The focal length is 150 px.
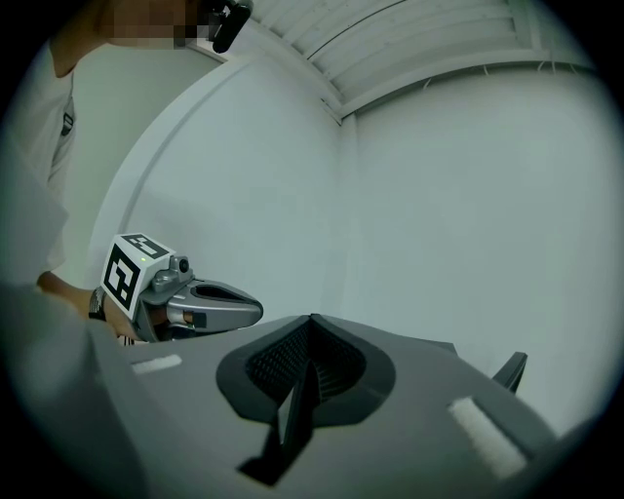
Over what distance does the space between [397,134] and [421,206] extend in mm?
629

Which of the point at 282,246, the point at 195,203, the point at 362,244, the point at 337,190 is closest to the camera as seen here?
the point at 195,203

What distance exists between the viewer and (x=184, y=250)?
38.1 centimetres

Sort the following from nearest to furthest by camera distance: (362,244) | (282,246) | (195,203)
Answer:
(195,203) < (282,246) < (362,244)

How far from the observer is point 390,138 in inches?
32.69

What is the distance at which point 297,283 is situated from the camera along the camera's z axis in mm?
687

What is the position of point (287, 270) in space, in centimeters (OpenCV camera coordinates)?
(-11.6, 11.1, 65.3)

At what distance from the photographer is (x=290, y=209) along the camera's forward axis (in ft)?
2.280

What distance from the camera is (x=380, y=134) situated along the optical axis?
0.902 meters

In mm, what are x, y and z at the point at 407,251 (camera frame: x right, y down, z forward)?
(425, 27, 599)

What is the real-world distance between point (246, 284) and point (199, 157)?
51.6cm

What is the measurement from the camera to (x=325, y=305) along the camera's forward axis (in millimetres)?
768

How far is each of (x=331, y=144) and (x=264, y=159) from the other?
0.678 meters

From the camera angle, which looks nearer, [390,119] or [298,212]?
[298,212]

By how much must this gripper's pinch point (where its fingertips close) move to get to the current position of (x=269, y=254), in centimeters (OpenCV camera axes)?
(-17.3, -1.6, 49.2)

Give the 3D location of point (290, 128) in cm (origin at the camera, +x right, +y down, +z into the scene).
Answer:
(-13.7, -70.6, 74.0)

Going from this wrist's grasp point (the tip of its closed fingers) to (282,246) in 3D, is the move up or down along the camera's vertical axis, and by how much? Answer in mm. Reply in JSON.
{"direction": "up", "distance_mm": 52}

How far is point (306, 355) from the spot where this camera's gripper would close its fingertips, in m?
0.030

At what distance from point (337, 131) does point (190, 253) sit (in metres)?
1.436

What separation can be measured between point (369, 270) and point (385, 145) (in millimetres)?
863

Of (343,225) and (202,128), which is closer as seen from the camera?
(202,128)

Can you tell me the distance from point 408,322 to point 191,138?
113.3 centimetres

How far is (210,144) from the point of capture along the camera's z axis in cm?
44.8

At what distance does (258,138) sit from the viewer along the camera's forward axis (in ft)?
1.964

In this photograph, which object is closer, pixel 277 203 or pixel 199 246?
pixel 199 246

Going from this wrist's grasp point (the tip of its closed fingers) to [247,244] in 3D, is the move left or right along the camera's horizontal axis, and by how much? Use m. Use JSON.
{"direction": "left", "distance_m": 0.244}

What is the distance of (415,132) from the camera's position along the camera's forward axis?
70.1cm
